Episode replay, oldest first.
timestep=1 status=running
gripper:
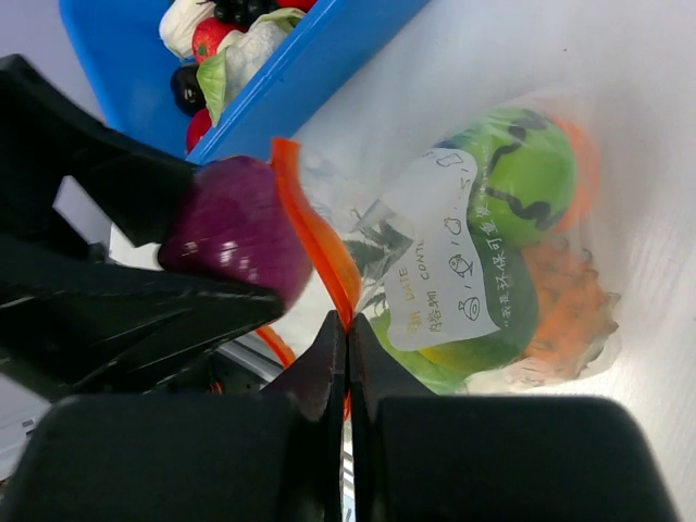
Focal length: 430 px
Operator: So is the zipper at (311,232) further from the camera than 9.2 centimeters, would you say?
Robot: Yep.
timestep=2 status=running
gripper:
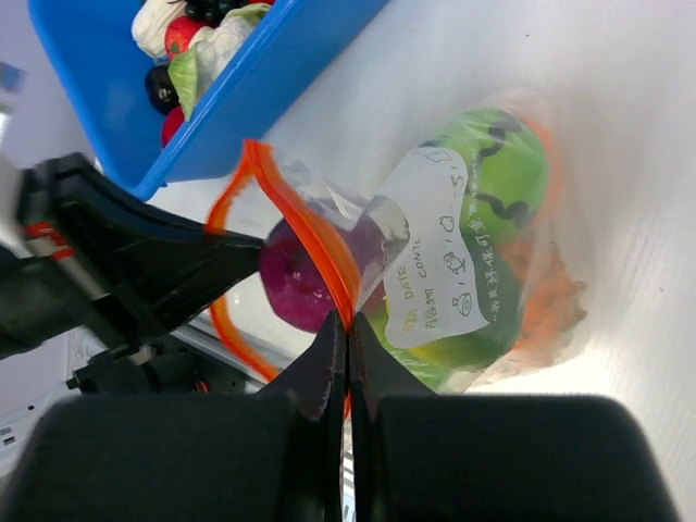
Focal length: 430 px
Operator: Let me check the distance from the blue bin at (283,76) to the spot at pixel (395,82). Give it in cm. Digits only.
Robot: 10.5
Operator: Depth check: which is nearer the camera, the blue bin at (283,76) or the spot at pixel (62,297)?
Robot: spot at pixel (62,297)
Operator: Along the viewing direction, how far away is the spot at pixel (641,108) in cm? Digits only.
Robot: 31.1
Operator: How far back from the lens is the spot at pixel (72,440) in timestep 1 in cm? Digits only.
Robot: 3.2
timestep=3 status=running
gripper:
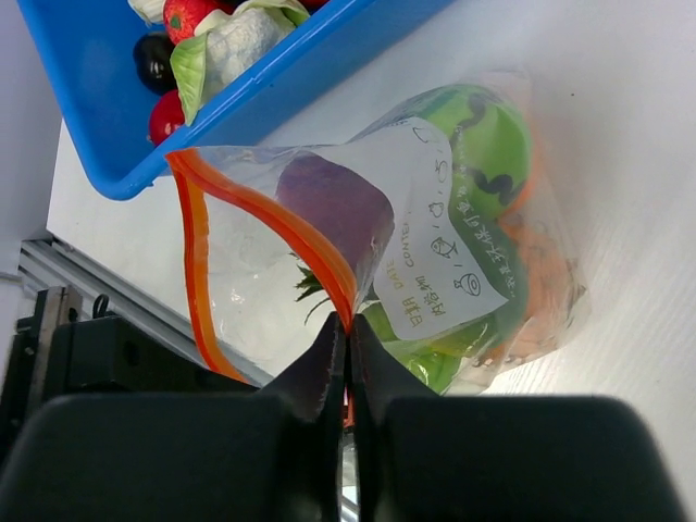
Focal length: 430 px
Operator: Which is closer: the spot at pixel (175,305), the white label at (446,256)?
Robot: white label at (446,256)
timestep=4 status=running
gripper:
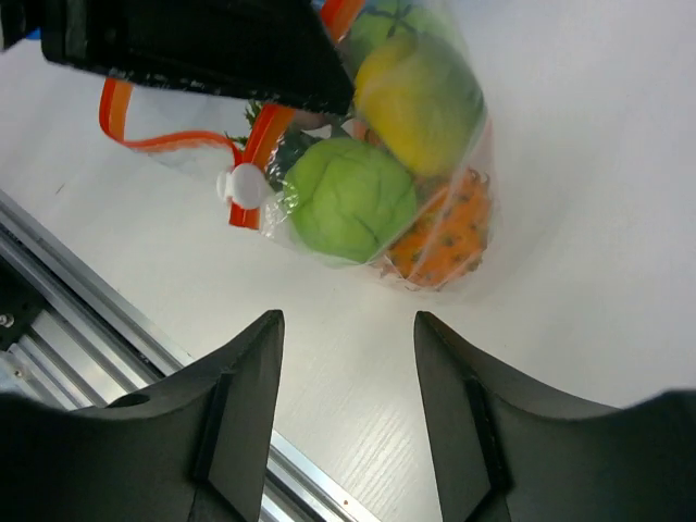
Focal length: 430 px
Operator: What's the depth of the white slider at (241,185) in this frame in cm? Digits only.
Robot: 14.5
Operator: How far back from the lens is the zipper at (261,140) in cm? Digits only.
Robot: 14.8
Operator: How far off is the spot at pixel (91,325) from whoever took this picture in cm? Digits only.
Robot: 41.6
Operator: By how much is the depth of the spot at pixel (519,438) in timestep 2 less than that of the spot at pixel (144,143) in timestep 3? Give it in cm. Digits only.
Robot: 38.4
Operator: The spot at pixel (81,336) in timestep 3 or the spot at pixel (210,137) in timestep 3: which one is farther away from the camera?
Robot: spot at pixel (210,137) in timestep 3
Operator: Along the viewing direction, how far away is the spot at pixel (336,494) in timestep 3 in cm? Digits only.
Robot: 6.8
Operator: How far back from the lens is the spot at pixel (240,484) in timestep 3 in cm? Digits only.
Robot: 3.0
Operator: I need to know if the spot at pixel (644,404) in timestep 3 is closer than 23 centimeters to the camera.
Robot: Nope.
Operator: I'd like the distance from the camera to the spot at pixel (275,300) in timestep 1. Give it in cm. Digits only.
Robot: 17.4
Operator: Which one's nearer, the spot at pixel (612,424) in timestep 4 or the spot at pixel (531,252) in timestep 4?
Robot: spot at pixel (612,424) in timestep 4
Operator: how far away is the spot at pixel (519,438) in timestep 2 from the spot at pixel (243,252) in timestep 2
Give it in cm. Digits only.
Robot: 24.9
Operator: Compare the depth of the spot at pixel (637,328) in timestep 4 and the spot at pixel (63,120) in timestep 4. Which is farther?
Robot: spot at pixel (63,120) in timestep 4
